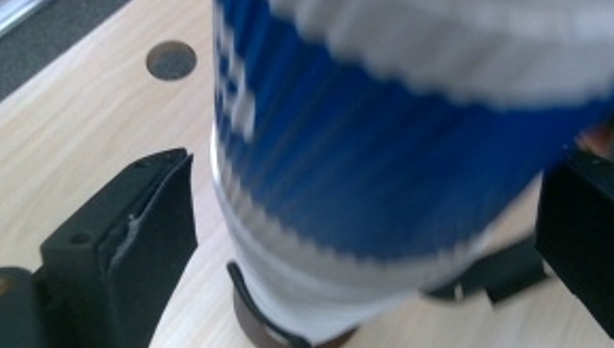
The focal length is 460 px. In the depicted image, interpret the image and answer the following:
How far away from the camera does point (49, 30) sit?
46.74 inches

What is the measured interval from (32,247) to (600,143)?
1.325 feet

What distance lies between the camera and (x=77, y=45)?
17.96 inches

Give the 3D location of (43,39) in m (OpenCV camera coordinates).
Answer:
(-0.673, -0.346, 1.173)

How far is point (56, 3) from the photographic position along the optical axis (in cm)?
122.4

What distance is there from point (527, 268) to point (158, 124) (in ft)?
1.243

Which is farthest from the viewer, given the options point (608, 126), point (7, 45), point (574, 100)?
point (7, 45)

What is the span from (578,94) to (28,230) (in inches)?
16.73

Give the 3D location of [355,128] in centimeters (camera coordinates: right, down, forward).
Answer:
(0.7, -0.7, 6.6)

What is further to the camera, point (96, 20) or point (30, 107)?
point (96, 20)

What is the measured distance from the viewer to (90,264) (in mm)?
73

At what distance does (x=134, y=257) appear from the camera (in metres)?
0.082

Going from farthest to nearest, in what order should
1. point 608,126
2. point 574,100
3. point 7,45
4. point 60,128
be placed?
point 7,45, point 60,128, point 608,126, point 574,100

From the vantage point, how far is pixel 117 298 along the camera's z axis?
7.7cm

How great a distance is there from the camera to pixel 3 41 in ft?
3.806

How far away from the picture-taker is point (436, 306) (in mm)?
394

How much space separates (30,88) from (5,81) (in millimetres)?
840

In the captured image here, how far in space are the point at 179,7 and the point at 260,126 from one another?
46.3 cm

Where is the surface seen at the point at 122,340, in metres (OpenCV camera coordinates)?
(-0.030, 0.027, 0.078)

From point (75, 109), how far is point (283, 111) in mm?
422

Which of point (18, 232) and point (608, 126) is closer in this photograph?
point (608, 126)

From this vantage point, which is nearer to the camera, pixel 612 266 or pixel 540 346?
pixel 612 266

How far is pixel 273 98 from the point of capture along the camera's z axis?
6.9cm
